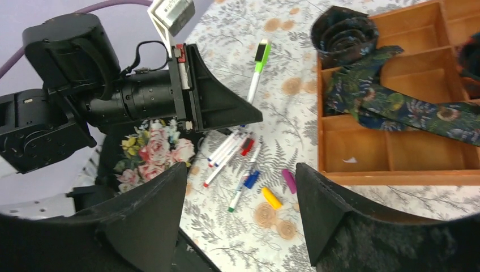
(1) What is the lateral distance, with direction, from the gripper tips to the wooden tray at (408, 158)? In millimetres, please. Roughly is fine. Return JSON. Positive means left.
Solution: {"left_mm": -225}
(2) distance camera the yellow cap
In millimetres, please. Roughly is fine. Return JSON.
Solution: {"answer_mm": 392}
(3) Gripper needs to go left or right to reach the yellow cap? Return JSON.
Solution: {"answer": "right"}
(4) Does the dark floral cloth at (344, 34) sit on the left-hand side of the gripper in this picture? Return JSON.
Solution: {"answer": false}
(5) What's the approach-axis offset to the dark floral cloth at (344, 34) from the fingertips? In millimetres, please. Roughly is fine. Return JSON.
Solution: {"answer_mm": 307}
